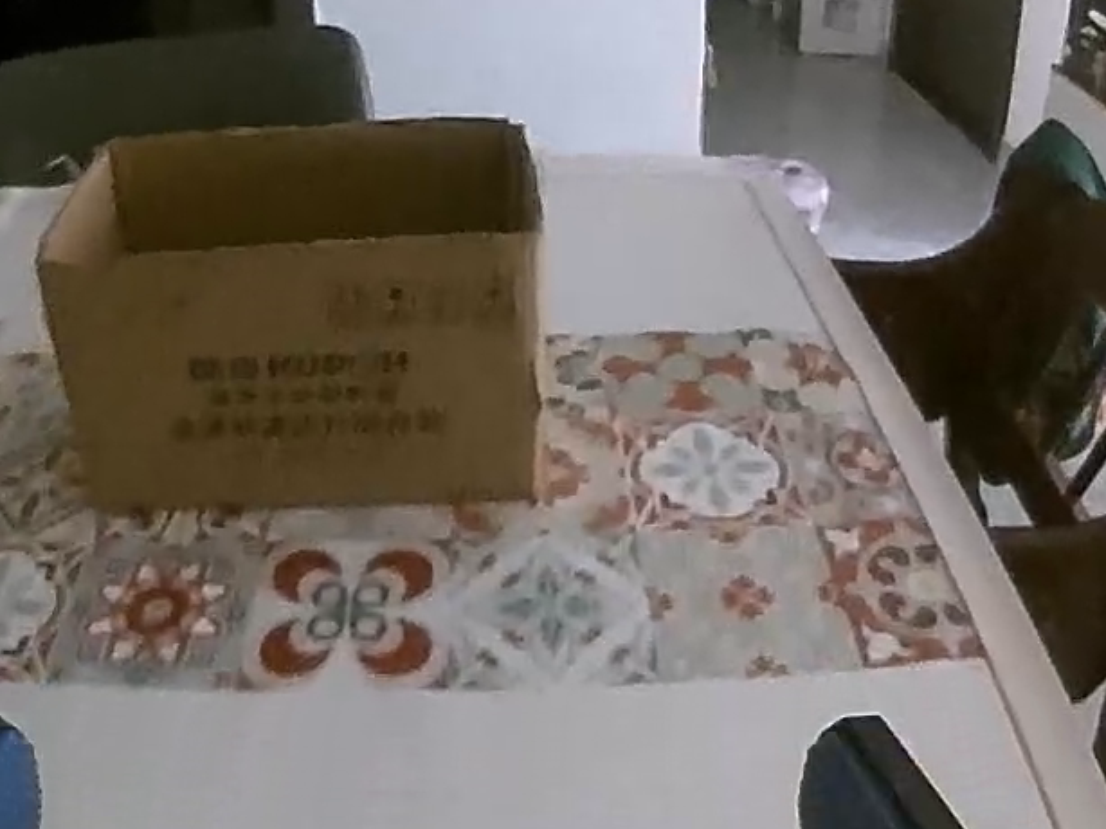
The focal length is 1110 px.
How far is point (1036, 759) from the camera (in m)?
0.391
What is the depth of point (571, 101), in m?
1.662
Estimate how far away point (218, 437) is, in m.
0.528
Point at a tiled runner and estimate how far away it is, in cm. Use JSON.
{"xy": [728, 519], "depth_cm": 53.0}
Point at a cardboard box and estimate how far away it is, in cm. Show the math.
Pixel: (298, 316)
Edge pixels: (46, 320), (540, 308)
Size in the image = sqrt((540 - 46)^2 + (320 - 308)^2) = 494 px
True size: about 22.4 cm
Distance from the camera = focal length * true size / size in the image = 1110 * 22.4 / 494 = 50.3 cm
